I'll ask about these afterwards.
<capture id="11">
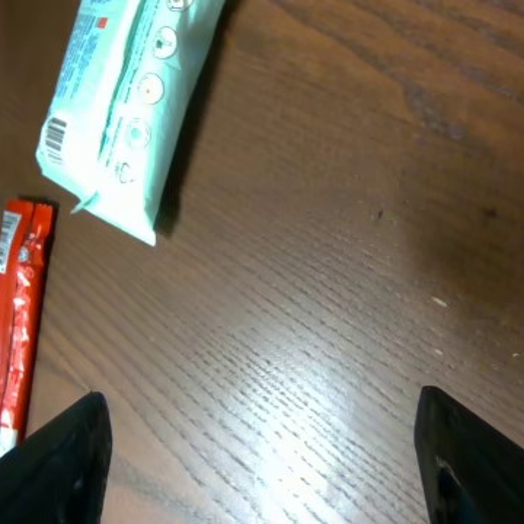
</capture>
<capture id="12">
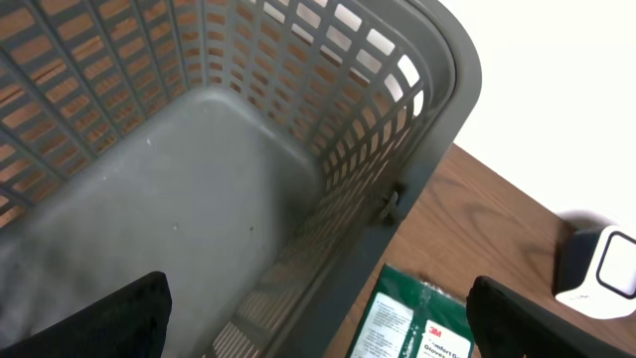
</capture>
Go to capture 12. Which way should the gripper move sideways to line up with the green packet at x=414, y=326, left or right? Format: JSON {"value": "right"}
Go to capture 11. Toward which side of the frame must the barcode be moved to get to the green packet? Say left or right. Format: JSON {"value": "right"}
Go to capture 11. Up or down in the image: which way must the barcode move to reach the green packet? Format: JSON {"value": "up"}
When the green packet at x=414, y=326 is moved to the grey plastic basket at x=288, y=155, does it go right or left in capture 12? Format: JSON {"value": "left"}
